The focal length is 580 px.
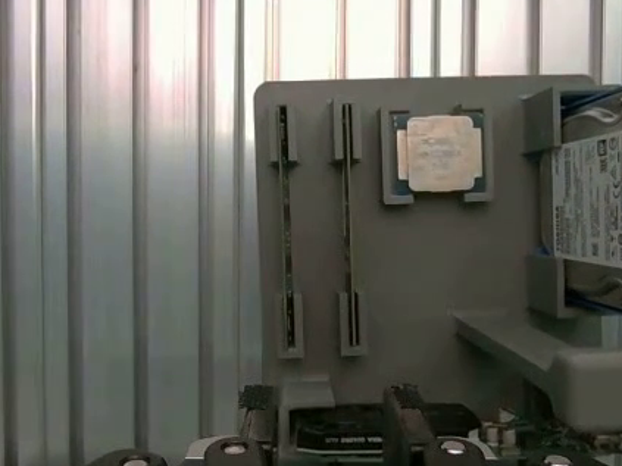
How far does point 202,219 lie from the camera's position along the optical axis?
0.351 m

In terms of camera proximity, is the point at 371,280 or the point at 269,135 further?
the point at 371,280

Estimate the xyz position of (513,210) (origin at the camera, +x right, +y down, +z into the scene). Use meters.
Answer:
(0.122, -0.013, 0.349)

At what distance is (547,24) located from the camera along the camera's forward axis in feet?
1.166

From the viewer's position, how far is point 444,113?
0.342 meters

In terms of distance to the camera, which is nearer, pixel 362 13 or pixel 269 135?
pixel 269 135

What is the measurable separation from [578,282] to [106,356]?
0.894 ft

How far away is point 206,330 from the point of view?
35.2 centimetres

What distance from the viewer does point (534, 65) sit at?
356 mm

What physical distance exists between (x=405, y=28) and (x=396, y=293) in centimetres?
16.2

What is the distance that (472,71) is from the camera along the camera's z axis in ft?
1.167

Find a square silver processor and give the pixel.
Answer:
(443, 153)

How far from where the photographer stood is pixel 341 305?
331 millimetres

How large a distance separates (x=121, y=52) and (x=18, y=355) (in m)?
0.195

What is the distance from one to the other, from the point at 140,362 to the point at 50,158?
0.135 meters

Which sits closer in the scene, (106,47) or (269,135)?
(269,135)

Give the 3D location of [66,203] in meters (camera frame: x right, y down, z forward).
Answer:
(-0.148, -0.018, 0.347)

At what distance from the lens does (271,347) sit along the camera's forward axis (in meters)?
0.344
